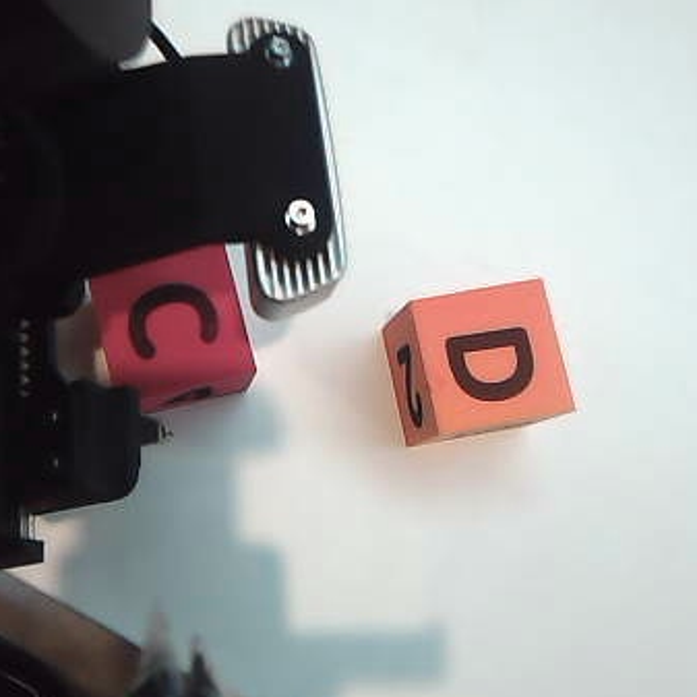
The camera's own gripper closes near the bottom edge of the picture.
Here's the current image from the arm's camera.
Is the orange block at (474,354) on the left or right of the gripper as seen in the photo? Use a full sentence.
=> Horizontally, the orange block at (474,354) is offset from the gripper to the right.
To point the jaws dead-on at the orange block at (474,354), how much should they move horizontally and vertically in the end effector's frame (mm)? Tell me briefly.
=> You'd move 79 mm right and 109 mm down.
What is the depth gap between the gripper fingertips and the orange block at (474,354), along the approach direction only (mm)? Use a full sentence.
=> Counting only the direction the gripper points, the orange block at (474,354) is ahead of the jaw tips by 221 mm.
